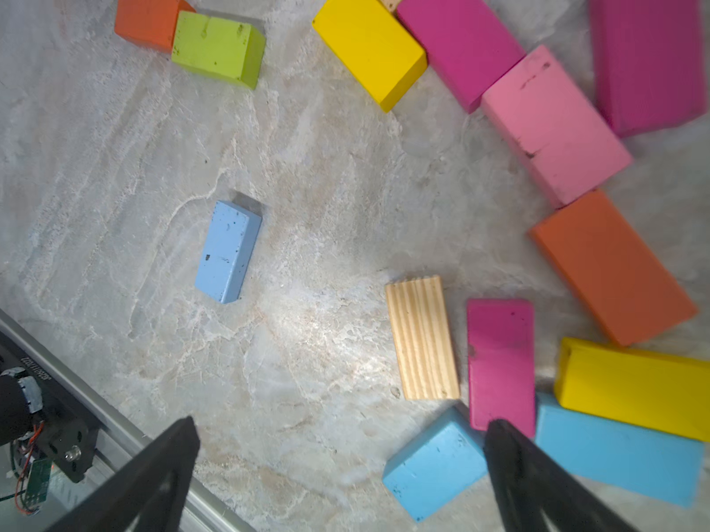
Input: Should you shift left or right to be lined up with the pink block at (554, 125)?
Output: Measured against the claw, the pink block at (554, 125) lies right.
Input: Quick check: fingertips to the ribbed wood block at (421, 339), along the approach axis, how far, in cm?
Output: Depth-wise, along the approach, the ribbed wood block at (421, 339) lies in front of the fingers by 6.4 cm.
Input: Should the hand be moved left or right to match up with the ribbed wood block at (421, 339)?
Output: To bring the tool in line with the ribbed wood block at (421, 339), nudge it right.
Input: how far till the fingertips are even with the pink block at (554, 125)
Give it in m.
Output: Measured along the approach axis, the fingertips are short of the pink block at (554, 125) by 0.081 m.
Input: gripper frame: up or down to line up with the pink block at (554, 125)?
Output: In gripper coordinates, pointing straight at the pink block at (554, 125) requires the gripper to move up.
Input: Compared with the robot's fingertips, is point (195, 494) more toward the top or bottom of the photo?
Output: Point (195, 494) is nearer the bottom of the photo than the robot's fingertips.
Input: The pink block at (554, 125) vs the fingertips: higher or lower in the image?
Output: The pink block at (554, 125) is higher in the image.
